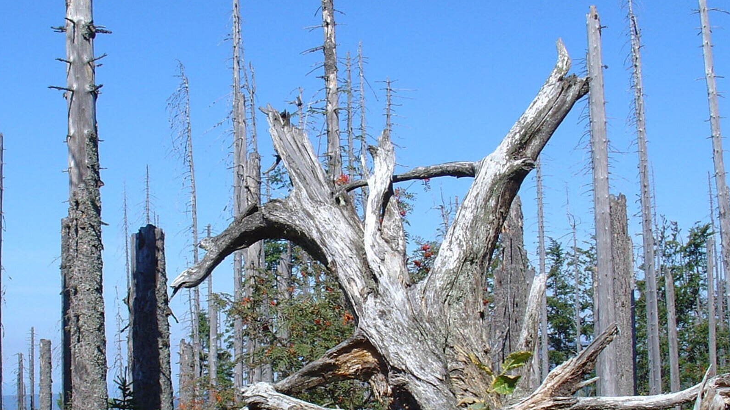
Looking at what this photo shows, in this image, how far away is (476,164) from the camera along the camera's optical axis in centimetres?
661

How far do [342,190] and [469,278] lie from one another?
5.01 ft

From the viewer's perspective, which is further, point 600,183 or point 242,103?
point 242,103

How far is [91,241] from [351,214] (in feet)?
12.4

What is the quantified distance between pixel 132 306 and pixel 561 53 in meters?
6.92

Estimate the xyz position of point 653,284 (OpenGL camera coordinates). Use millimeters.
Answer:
(10755, -2981, -28706)

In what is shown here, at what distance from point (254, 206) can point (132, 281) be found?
4476mm

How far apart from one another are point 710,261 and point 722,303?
10.9 meters

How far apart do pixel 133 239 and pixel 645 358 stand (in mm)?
40764

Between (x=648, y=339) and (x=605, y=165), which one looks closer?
(x=605, y=165)

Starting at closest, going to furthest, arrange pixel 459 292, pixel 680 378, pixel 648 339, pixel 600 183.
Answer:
pixel 459 292 → pixel 600 183 → pixel 648 339 → pixel 680 378

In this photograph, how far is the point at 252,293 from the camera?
12707 millimetres

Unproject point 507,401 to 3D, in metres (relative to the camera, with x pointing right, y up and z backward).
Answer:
(0.95, -1.32, -5.07)

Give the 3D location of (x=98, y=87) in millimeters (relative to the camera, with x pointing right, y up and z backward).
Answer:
(-3353, 1478, -9112)

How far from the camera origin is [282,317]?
11.9 m

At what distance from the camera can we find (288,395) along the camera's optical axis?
642cm

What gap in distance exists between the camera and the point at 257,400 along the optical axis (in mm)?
5909

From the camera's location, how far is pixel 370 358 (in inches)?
237

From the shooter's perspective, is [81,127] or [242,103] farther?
[242,103]

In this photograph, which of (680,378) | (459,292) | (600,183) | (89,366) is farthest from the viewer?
(680,378)

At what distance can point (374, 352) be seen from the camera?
233 inches

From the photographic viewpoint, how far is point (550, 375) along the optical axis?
4862 millimetres

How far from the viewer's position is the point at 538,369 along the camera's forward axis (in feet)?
20.4
